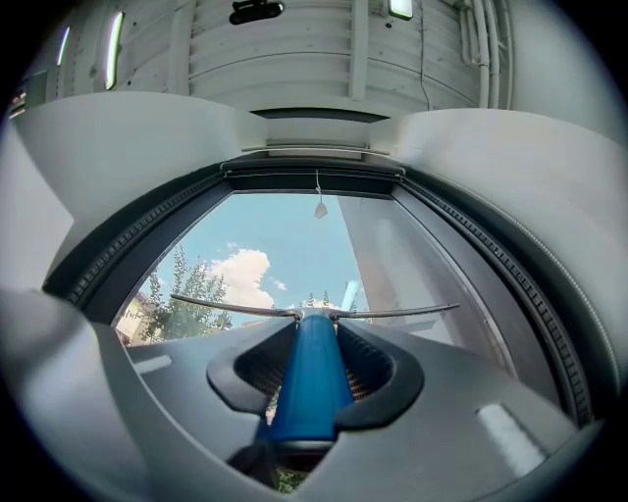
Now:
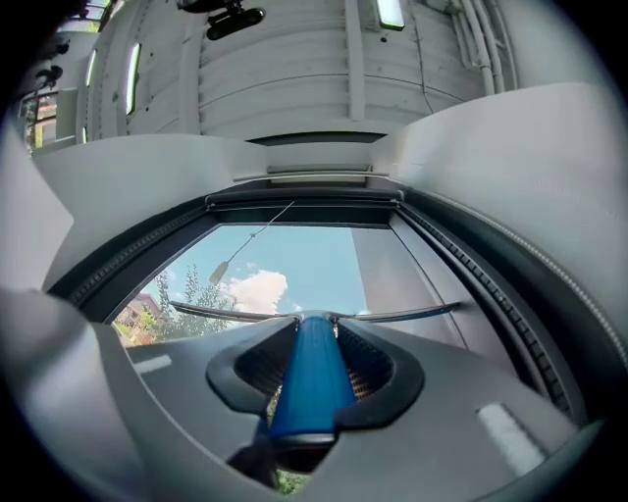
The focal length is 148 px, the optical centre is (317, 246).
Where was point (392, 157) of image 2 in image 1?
[394, 139]
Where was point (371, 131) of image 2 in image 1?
[371, 112]
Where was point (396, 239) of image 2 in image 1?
[401, 209]
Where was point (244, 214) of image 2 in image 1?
[264, 181]
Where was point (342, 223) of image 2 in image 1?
[354, 192]
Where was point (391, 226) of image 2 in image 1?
[394, 197]
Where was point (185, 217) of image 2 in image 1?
[205, 182]
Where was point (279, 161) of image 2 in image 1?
[279, 134]
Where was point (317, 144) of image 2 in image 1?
[318, 120]
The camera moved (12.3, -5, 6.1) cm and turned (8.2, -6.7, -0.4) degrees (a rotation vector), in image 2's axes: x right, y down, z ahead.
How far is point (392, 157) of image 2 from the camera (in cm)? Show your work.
In image 1: (394, 139)
Lens distortion: too large to triangulate
Estimated depth ≈ 56.8 cm
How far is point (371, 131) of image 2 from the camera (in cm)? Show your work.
In image 1: (371, 112)
Lens distortion: too large to triangulate
Estimated depth ≈ 94.0 cm
